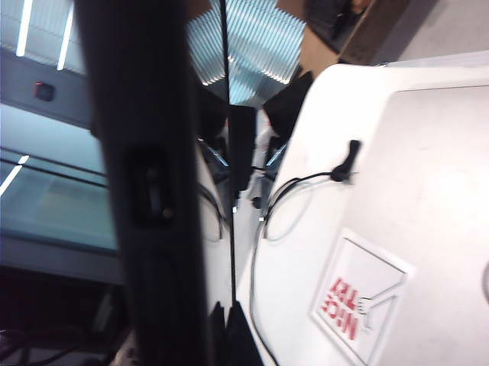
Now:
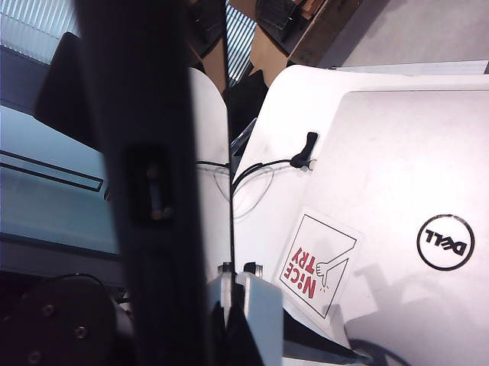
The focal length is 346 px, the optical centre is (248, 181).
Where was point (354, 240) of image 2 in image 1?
[403, 273]
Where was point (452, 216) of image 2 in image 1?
out of view
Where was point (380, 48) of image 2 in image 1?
[441, 37]
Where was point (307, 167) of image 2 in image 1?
[349, 180]
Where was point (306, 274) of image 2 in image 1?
[346, 310]
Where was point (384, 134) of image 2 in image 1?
[439, 142]
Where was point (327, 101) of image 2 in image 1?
[371, 103]
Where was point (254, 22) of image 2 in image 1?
[302, 22]
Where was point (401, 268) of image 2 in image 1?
[463, 316]
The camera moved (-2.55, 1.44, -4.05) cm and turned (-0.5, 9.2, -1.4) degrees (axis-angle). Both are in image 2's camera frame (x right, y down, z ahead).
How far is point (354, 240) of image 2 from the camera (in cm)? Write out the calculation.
Same point in image 1: (403, 273)
Lens distortion: small
Corrected for the turn = (403, 273) rotated by (0.5, -9.2, 1.4) degrees = (338, 268)
Shift in y = 268 - 240 = 28 px
Pixels from centre = 268 - 181 = 87 px
Depth = (focal length * move down - pixels from centre * move ahead) / shift = (346 * 1.44 - 87 * (-4.05)) / 28 = (498.24 - (-352.35)) / 28 = 850.59 / 28 = 30.4 cm
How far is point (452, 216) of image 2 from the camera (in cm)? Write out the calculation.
Same point in image 1: out of view, so can't triangulate
Estimated depth ≈ 24.4 cm
